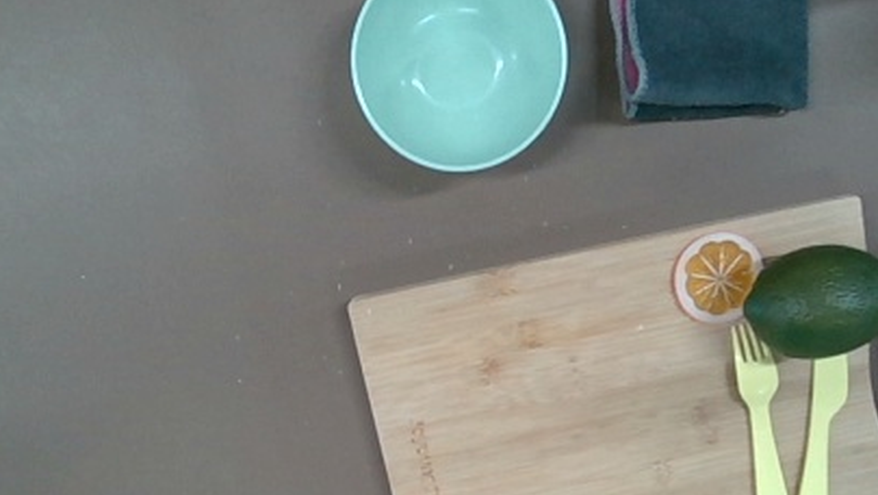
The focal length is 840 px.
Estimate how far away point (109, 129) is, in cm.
52.5
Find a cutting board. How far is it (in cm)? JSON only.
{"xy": [564, 426], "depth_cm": 55.5}
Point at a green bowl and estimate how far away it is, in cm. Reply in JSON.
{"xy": [458, 55], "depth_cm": 50.2}
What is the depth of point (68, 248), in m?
0.54
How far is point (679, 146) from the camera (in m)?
0.53
